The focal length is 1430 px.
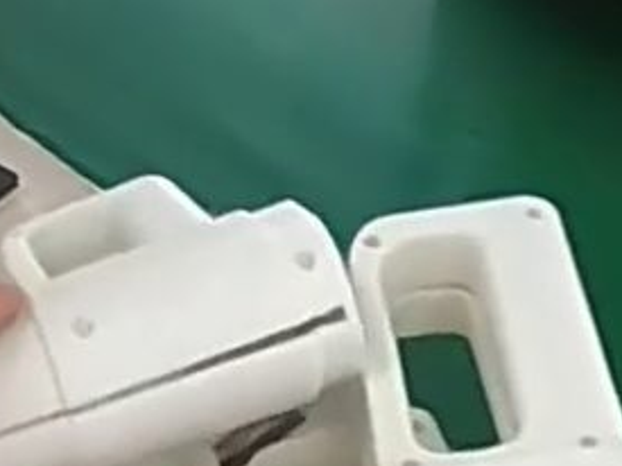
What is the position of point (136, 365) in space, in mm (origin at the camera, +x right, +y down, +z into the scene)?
(-56, 42, 453)

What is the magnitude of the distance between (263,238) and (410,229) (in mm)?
77

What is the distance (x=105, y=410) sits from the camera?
45.0cm

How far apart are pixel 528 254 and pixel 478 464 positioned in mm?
103

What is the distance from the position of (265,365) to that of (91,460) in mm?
66

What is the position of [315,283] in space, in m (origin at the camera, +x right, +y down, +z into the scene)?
(0.001, 0.017, 0.474)

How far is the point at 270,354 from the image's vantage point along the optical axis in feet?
1.555

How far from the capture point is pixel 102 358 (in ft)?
1.482

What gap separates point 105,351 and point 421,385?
0.481 feet

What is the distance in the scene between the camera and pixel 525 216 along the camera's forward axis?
21.44 inches

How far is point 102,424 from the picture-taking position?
0.453m

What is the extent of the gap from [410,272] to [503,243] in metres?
0.035

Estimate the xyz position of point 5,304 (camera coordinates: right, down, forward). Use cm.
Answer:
(-9.7, 2.3, 45.0)

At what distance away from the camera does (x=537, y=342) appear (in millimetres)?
509

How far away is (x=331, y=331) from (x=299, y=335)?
0.039 ft

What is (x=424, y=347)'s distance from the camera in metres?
0.559

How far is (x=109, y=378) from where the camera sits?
451 mm

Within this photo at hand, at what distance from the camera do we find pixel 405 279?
537mm
